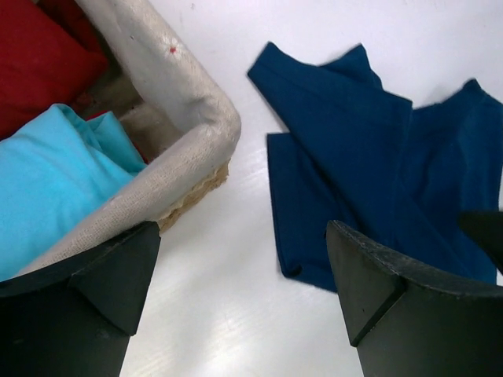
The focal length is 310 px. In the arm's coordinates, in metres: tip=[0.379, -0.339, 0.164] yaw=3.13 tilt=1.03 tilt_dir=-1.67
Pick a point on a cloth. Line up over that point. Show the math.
Cloth: pixel (390, 169)
Where the gripper would land: (228, 230)
Offset right in the image ≈ 0.147 m
Offset up in the image ≈ 0.053 m
Image right, in the arm's axes = (cos(yaw), sin(yaw)) = (cos(3.13), sin(3.13)) = (-1.000, 0.012)
Image up, in the arm's axes = (-sin(yaw), cos(yaw)) = (-0.012, -1.000)
Move = offset right × image right + offset up × image up = 0.147 × (-1.000, 0.012) + 0.053 × (-0.012, -1.000) = (-0.148, -0.051) m
Goal = tip + move = (0.379, -0.339) + (-0.148, -0.051) = (0.231, -0.390) m
Length of the move = √((-0.148)² + (-0.051)²) = 0.157 m
Lined up before moving (within 0.02 m)? 0.157 ≥ 0.02, so no
